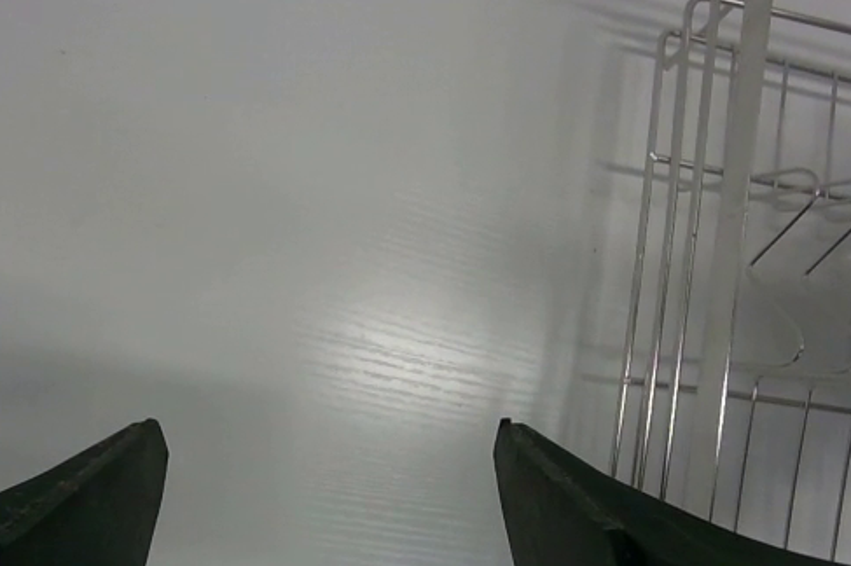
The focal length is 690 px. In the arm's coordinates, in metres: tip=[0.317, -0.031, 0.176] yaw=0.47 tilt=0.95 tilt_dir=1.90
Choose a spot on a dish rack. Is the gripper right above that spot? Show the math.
Dish rack: at (761, 409)
Going straight down, the gripper lands at: (269, 418)
Error right in the image ~ 0.260 m
Error up in the image ~ 0.002 m
Image right, in the arm's axes = (cos(yaw), sin(yaw)) = (cos(0.47), sin(0.47)) = (0.892, 0.453)
Image up, in the arm's axes = (-sin(yaw), cos(yaw)) = (-0.453, 0.892)
Move = error right * image right + error up * image up = 0.260 * (0.892, 0.453) + 0.002 * (-0.453, 0.892) = (0.231, 0.120) m
Goal = tip + move = (0.317, -0.031) + (0.231, 0.120) = (0.548, 0.089) m
Length of the move = sqrt(0.231**2 + 0.120**2) = 0.260 m
Lined up (within 0.02 m)? 0.260 >= 0.02, so no
